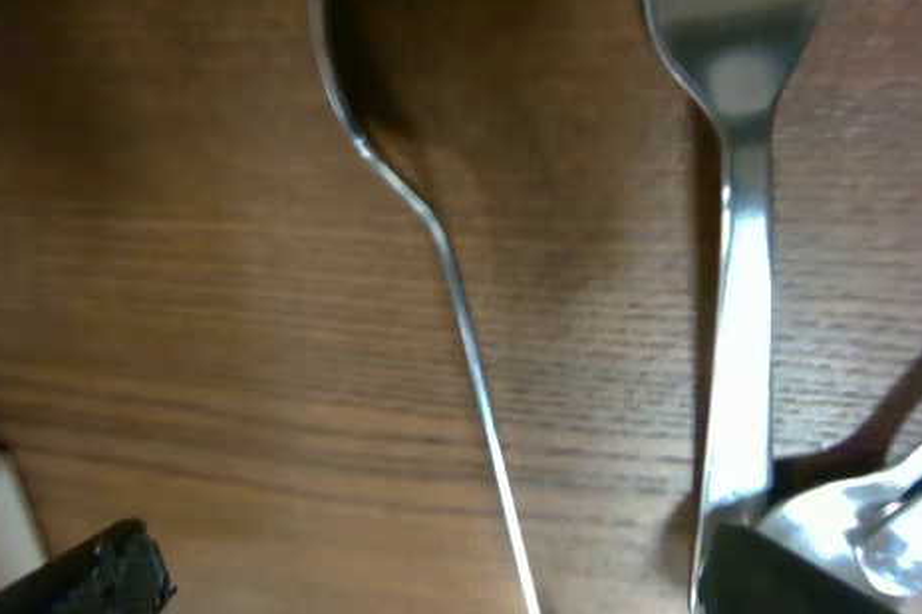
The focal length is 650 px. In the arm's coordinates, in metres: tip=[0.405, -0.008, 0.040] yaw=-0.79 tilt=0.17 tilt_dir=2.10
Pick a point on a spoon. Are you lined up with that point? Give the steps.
Spoon: at (732, 10)
Going straight down, the gripper lands at: (464, 399)
Error right in the picture ≈ 0.040 m
Error up in the picture ≈ 0.074 m
Picture right, in the arm's axes = (cos(yaw), sin(yaw)) = (cos(-0.79), sin(-0.79)) = (0.704, -0.710)
Picture up, in the arm's axes = (-sin(yaw), cos(yaw)) = (0.710, 0.704)
Move = error right × picture right + error up × picture up = 0.040 × (0.704, -0.710) + 0.074 × (0.710, 0.704) = (0.081, 0.024) m
Goal = tip + move = (0.405, -0.008) + (0.081, 0.024) = (0.486, 0.016) m
Distance to move = √(0.081² + 0.024²) = 0.084 m
Lined up (within 0.02 m)? 0.084 ≥ 0.02, so no
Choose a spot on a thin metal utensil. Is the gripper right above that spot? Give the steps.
Thin metal utensil: at (364, 152)
Going straight down, the gripper lands at: (464, 399)
Error right in the picture ≈ -0.019 m
Error up in the picture ≈ 0.052 m
Picture right, in the arm's axes = (cos(yaw), sin(yaw)) = (cos(-0.79), sin(-0.79)) = (0.704, -0.710)
Picture up, in the arm's axes = (-sin(yaw), cos(yaw)) = (0.710, 0.704)
Move = error right × picture right + error up × picture up = -0.019 × (0.704, -0.710) + 0.052 × (0.710, 0.704) = (0.024, 0.050) m
Goal = tip + move = (0.405, -0.008) + (0.024, 0.050) = (0.429, 0.042) m
Distance to move = √(0.024² + 0.050²) = 0.055 m
Lined up (within 0.02 m)? 0.055 ≥ 0.02, so no
